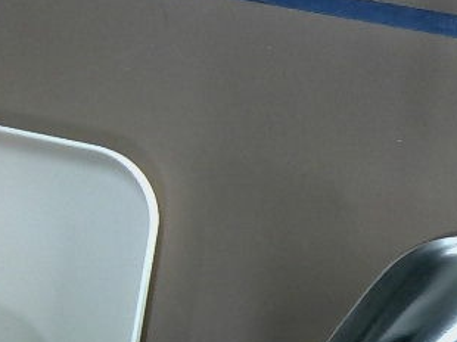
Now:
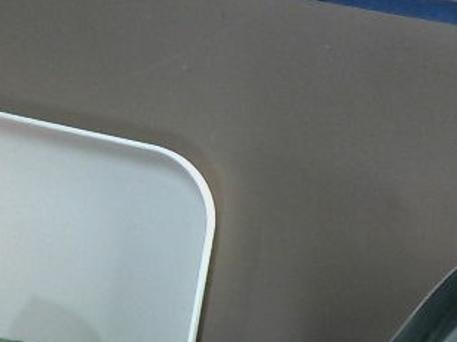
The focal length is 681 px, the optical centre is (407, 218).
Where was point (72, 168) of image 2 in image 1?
[14, 169]
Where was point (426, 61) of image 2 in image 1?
[366, 61]
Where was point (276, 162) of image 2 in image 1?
[219, 162]
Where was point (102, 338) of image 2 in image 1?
[45, 339]
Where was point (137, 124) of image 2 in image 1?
[80, 124]
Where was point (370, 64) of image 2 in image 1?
[311, 64]
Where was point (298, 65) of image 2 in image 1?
[240, 65]
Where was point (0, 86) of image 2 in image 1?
out of view
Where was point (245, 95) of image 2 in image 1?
[188, 94]
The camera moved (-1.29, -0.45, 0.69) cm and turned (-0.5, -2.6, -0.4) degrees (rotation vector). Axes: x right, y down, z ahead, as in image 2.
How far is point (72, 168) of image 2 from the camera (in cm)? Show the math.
Same point in image 1: (14, 169)
Lens distortion: small
Corrected for the turn = (14, 169) rotated by (0.5, 2.6, 0.4) degrees = (54, 162)
Disparity in x = 54 - 72 = -18 px
Pixels from centre = 54 - 407 = -353 px
Depth = (focal length × move right - pixels from centre × move ahead) / disparity = (681 × (-1.29) - (-353) × 0.69) / (-18) = (-878.49 - (-243.57)) / (-18) = -634.92 / (-18) = 35.3 cm
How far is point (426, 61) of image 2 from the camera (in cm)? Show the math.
Same point in image 1: (366, 61)
Lens distortion: small
Corrected for the turn = (366, 61) rotated by (0.5, 2.6, 0.4) degrees = (398, 55)
Disparity in x = 398 - 426 = -28 px
Pixels from centre = 398 - 407 = -9 px
Depth = (focal length × move right - pixels from centre × move ahead) / disparity = (681 × (-1.29) - (-9) × 0.69) / (-28) = (-878.49 - (-6.21)) / (-28) = -872.28 / (-28) = 31.2 cm
